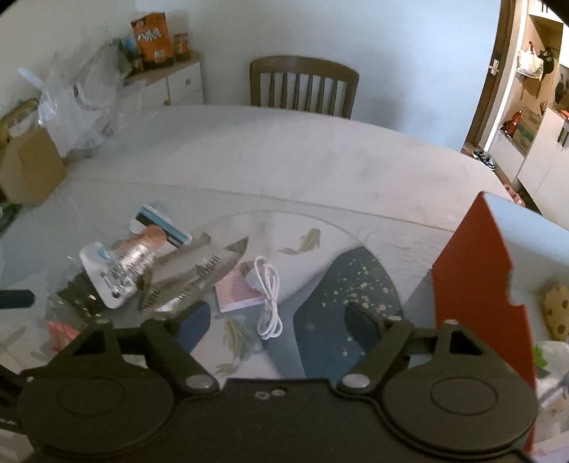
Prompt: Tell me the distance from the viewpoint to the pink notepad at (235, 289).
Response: 23.2 centimetres.

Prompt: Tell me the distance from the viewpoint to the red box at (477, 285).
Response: 15.8 centimetres.

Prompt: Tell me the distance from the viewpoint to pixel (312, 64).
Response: 88.0 centimetres.

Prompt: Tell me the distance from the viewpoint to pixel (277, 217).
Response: 29.5 centimetres.

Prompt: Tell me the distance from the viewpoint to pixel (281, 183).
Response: 33.8 centimetres.

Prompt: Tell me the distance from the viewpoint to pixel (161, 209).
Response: 29.8 centimetres.

